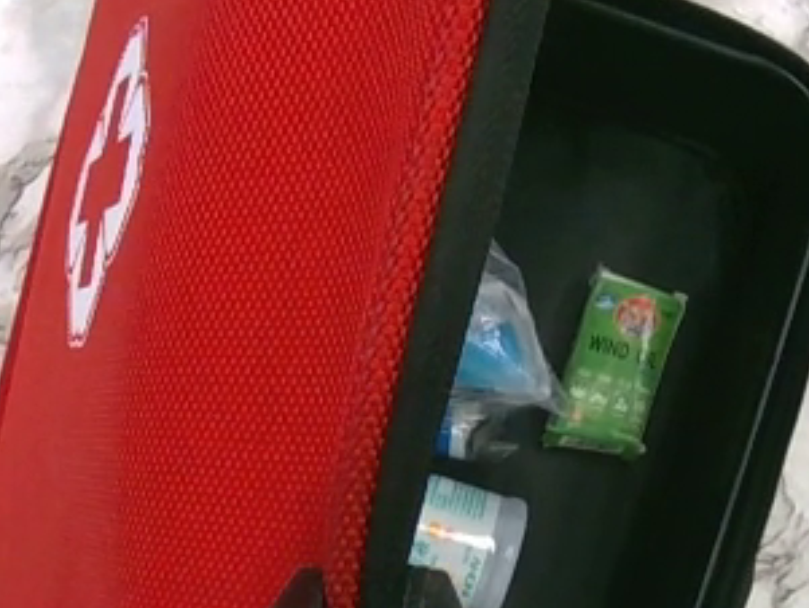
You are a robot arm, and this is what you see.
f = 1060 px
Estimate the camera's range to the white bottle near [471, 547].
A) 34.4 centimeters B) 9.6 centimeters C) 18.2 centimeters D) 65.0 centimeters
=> A)
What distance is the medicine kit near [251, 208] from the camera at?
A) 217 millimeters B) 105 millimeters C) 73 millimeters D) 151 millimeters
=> D)
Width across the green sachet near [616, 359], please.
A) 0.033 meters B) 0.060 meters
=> A)
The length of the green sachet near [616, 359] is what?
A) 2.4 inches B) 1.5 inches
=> A)
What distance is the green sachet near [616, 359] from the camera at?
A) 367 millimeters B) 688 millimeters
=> A)
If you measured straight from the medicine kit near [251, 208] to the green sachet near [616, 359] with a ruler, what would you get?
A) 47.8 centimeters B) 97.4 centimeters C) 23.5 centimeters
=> C)
